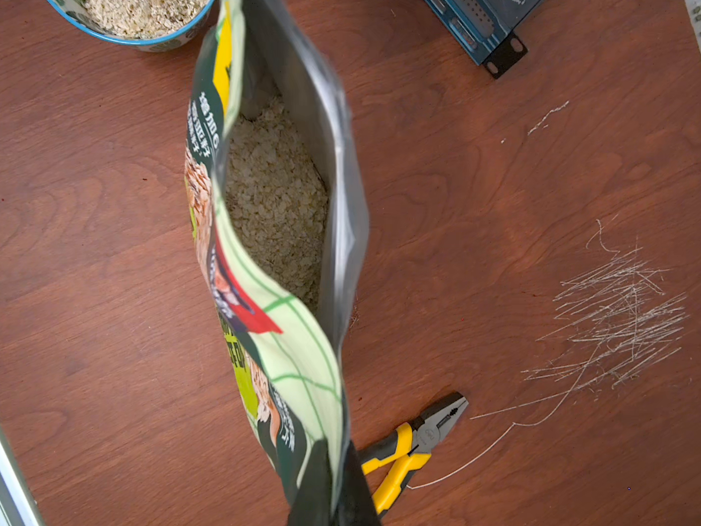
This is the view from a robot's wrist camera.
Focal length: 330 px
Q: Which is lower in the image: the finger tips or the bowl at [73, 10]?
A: the finger tips
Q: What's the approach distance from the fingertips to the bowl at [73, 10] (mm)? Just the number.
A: 203
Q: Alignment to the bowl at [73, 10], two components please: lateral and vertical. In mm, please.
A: 176 left / 133 up
